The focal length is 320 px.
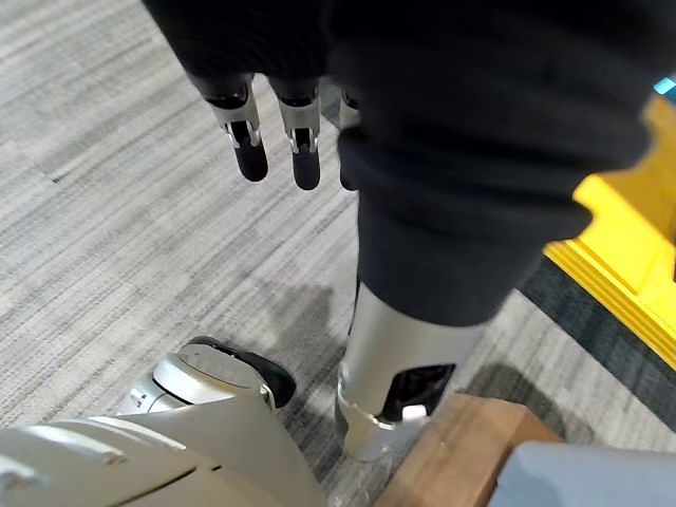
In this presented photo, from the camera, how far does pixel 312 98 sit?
13.3 cm

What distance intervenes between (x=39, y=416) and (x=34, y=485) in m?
0.48

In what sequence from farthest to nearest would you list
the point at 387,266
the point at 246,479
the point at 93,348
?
1. the point at 93,348
2. the point at 246,479
3. the point at 387,266

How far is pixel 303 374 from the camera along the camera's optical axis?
501mm

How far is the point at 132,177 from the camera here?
22.26 inches

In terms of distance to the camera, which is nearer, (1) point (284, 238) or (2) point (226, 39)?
(2) point (226, 39)

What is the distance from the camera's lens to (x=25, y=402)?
1.419ft

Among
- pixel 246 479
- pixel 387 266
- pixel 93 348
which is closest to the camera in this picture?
pixel 387 266

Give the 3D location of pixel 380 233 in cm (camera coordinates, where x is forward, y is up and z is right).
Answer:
(6.1, 0.6, 0.7)

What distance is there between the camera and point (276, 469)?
176 millimetres

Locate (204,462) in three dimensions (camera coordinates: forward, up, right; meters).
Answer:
(0.148, -0.092, -0.066)

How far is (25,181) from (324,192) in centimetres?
50.5

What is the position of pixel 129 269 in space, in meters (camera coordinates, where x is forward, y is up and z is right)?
(0.517, -0.011, -0.352)

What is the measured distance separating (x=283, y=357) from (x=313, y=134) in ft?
1.34

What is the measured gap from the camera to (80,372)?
45.8cm

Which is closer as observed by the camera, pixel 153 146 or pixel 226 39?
pixel 226 39

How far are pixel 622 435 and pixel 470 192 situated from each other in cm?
78.4

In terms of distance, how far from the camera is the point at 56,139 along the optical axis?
56.1 centimetres

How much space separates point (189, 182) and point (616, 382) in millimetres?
886

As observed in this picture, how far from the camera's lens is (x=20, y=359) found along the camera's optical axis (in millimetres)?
450

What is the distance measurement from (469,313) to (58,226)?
26.69 inches

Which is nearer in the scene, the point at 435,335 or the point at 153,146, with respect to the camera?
the point at 435,335

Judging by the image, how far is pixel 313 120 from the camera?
156 millimetres
